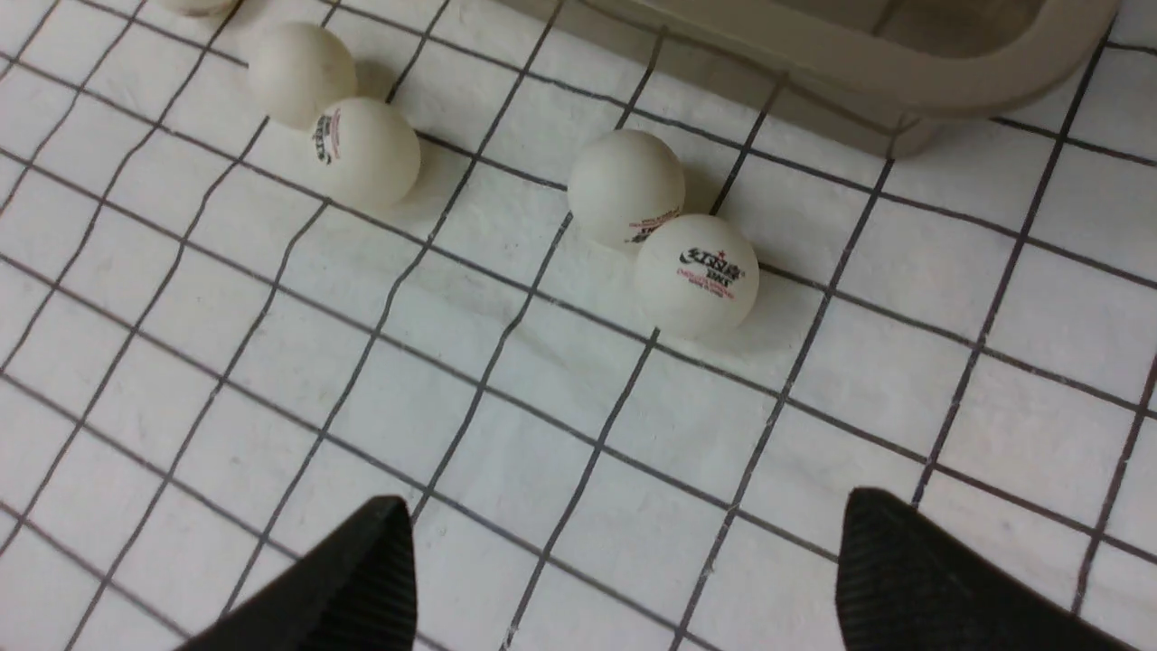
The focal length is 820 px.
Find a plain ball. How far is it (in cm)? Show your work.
Location: (628, 186)
Opposite edges: (579, 225), (669, 148)
Size in the image = √((669 - 579)² + (225 - 148)²) = 118 px
Actual size ≈ 3.9 cm
Distance from the camera = focal length × actual size / size in the image = 820 × 3.9 / 118 = 27.1 cm
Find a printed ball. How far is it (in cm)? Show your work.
Location: (697, 265)
Opposite edges: (636, 286), (757, 264)
Size in the image = √((757 - 636)² + (286 - 264)²) = 123 px
Actual size ≈ 3.8 cm
Distance from the camera = focal length × actual size / size in the image = 820 × 3.8 / 123 = 25.3 cm
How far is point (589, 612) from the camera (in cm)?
25.9
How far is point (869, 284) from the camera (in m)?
0.27
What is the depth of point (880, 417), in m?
0.26
